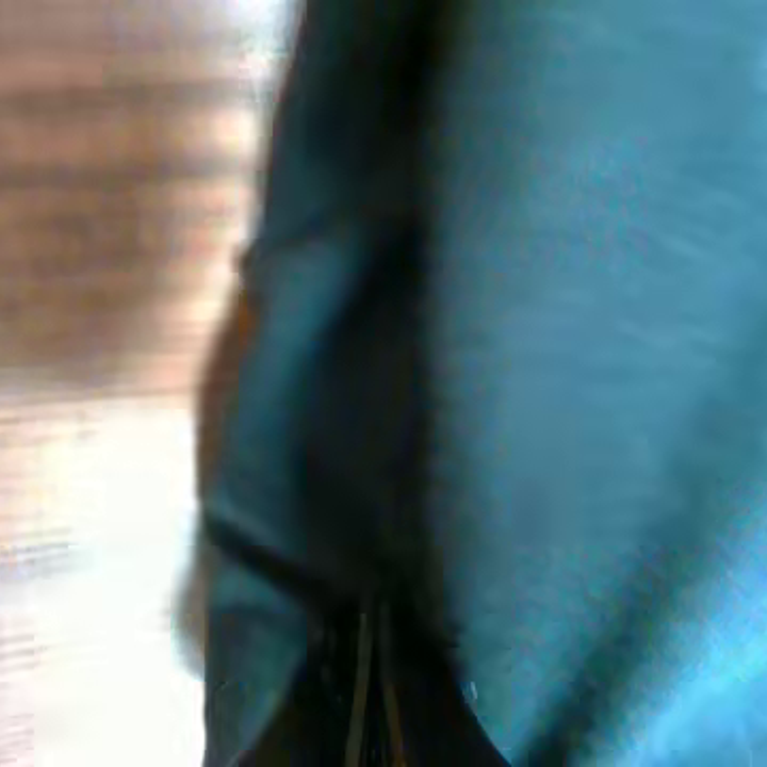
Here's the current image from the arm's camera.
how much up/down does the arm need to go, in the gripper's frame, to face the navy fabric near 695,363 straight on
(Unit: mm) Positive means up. +24
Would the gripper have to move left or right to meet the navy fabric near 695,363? right
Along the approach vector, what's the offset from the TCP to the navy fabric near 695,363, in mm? 36
